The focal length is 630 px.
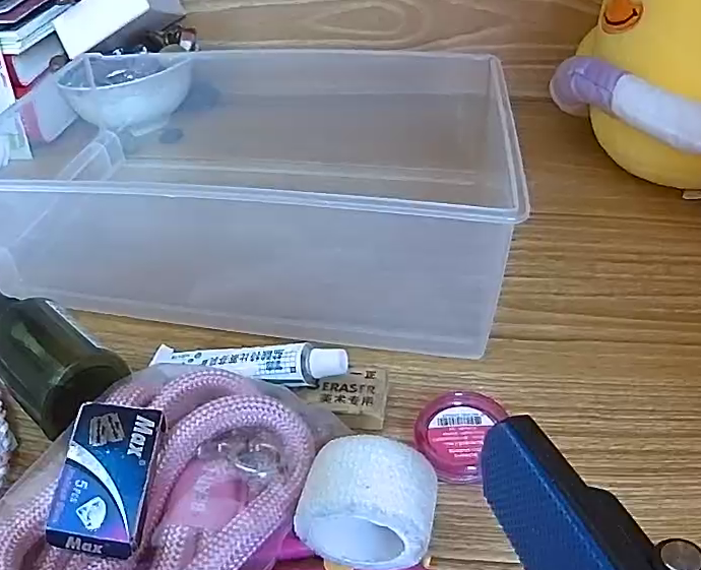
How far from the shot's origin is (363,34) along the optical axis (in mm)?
439

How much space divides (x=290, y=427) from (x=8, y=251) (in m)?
0.159

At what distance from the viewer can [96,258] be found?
0.822ft

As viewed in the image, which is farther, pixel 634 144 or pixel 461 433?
pixel 634 144

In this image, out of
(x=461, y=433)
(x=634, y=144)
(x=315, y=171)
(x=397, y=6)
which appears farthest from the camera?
(x=397, y=6)

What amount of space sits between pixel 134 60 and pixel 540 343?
28.2 cm

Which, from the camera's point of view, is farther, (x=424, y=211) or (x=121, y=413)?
(x=424, y=211)

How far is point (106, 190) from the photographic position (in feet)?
0.731

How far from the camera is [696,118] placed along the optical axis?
0.262 m

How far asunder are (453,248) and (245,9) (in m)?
0.310

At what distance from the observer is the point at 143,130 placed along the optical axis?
38.2cm

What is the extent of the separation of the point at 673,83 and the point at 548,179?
104 mm

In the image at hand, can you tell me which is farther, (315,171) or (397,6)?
(397,6)

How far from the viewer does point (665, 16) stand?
275mm

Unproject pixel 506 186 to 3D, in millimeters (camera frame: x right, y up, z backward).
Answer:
(60, 36, -231)

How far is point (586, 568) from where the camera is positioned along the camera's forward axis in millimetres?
76

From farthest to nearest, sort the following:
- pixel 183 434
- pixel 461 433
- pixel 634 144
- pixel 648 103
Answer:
pixel 634 144 > pixel 648 103 > pixel 461 433 > pixel 183 434

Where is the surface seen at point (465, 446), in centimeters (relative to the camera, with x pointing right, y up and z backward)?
(4.1, -5.5, -20.8)

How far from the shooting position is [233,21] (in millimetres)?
440

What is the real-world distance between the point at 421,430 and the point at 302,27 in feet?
1.096

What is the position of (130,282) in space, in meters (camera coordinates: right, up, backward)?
(-0.094, 0.000, -0.258)

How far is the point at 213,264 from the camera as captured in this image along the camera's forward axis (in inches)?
9.51
